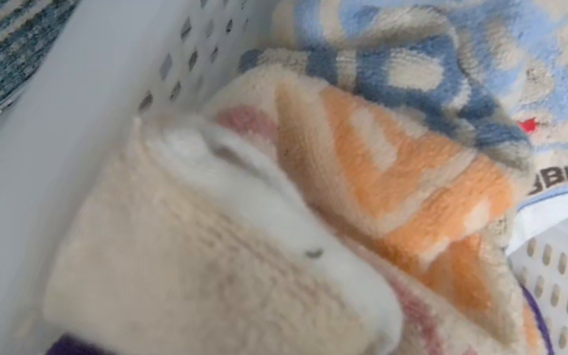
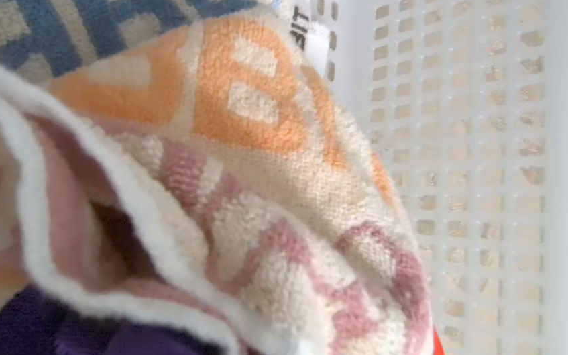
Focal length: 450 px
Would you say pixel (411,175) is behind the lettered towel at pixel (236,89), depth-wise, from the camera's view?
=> Yes
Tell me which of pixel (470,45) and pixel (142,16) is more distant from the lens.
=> Pixel (470,45) is deeper.
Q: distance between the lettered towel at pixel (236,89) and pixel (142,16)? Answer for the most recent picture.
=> 1.7in
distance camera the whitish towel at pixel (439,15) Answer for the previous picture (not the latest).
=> Its depth is about 5.4in.
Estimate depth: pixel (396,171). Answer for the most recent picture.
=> The depth is 8.7in.
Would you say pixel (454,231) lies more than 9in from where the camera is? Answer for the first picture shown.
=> No
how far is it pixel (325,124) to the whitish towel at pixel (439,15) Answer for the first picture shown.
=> ~2.2in
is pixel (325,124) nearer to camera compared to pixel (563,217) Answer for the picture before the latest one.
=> Yes
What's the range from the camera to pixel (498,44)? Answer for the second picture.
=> Somewhere near 7.6in.
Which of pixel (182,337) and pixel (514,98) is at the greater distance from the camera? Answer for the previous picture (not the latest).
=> Pixel (514,98) is the farther one.
